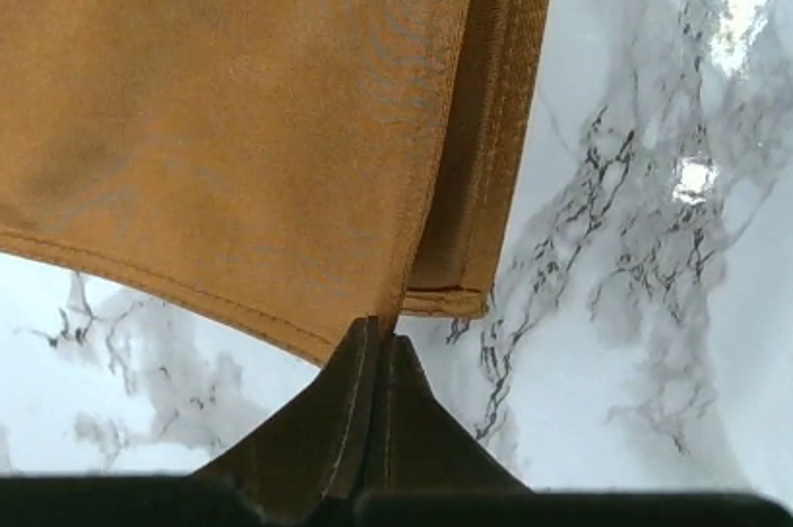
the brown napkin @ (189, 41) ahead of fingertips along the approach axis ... 6.1 centimetres
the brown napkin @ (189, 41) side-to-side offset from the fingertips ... 4.3 centimetres to the left
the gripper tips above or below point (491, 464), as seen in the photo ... above
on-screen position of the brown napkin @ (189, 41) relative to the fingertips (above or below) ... above
